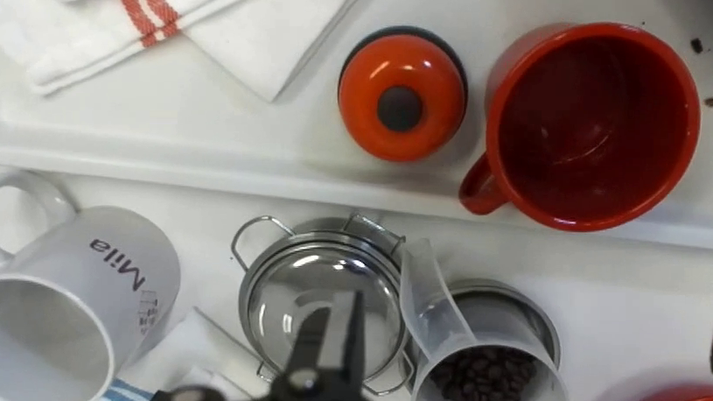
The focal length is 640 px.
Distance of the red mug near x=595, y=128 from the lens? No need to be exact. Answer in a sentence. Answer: The camera is 350 mm from the red mug near x=595, y=128.
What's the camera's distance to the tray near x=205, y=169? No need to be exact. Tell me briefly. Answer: Around 368 mm.
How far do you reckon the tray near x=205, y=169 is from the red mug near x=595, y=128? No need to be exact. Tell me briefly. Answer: Approximately 218 mm.
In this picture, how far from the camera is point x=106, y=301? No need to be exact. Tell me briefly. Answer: Somewhere near 333 mm.
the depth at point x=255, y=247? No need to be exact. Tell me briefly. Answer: Roughly 404 mm.
